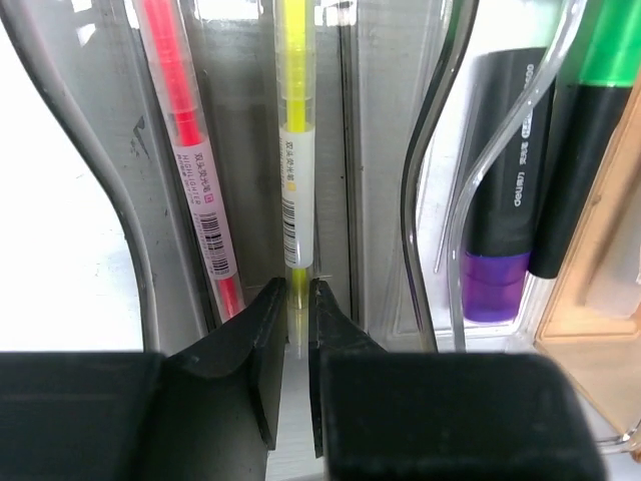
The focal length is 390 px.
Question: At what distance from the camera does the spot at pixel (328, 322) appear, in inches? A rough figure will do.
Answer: 4 in

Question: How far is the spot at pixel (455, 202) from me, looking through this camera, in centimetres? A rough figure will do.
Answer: 16 cm

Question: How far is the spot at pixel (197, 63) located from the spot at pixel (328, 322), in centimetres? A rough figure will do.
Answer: 9 cm

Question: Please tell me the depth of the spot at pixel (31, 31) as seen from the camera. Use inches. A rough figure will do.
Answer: 4 in

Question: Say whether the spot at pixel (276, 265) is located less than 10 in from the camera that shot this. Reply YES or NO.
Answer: YES

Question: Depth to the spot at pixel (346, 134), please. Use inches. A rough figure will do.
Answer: 6 in

